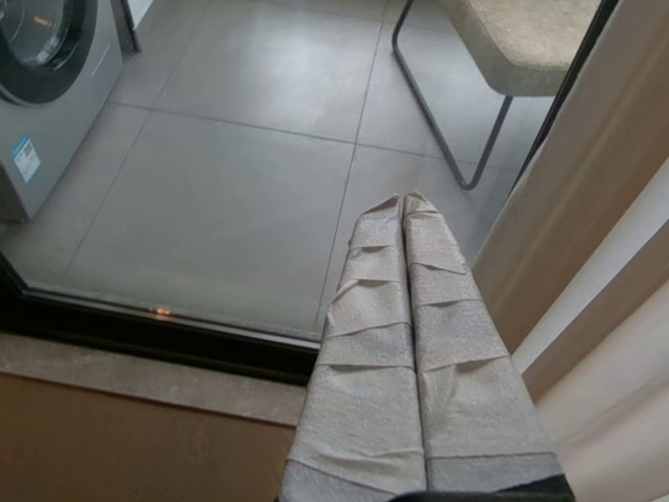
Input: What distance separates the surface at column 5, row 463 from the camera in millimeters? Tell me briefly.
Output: The depth is 1118 mm.
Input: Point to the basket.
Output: I'd need a view that shows the basket, and this one doesn't.
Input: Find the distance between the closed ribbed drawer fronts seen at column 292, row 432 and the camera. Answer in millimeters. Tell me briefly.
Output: I can't spot any closed ribbed drawer fronts.
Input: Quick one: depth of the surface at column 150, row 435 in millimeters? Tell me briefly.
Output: It's roughly 1150 mm from the lens.
